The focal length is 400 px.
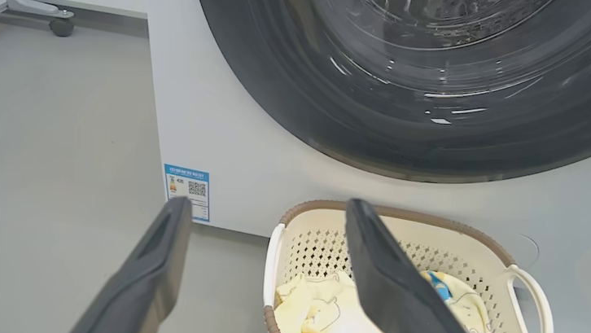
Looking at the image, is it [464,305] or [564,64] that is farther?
[464,305]

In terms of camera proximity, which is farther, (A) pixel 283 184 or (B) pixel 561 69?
(A) pixel 283 184

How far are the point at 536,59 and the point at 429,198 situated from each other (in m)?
0.198

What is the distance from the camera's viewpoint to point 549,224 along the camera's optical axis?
1.709 ft

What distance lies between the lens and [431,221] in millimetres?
531

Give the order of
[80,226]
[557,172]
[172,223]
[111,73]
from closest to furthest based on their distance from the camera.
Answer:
[172,223] < [557,172] < [80,226] < [111,73]

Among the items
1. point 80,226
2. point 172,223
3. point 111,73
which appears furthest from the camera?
point 111,73

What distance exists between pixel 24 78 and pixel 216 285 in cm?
73.5

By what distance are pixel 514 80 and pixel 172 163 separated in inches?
16.21

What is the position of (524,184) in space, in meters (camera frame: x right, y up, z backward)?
(0.265, -0.021, -0.485)

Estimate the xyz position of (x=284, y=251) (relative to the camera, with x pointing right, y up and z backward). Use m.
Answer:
(-0.014, -0.102, -0.489)

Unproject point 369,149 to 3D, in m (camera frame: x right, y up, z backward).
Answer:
(0.080, 0.019, -0.441)

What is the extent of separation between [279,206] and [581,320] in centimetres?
47.5

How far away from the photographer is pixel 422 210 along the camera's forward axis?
20.97 inches

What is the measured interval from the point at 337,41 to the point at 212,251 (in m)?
0.363

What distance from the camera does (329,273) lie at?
1.894 feet

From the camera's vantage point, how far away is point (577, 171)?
0.464 m

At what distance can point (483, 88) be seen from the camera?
0.419 metres

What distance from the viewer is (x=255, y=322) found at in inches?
20.89

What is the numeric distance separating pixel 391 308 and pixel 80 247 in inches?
23.91

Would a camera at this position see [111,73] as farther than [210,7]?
Yes

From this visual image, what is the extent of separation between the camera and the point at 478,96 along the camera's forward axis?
0.414m

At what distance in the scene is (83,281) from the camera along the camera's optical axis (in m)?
0.538
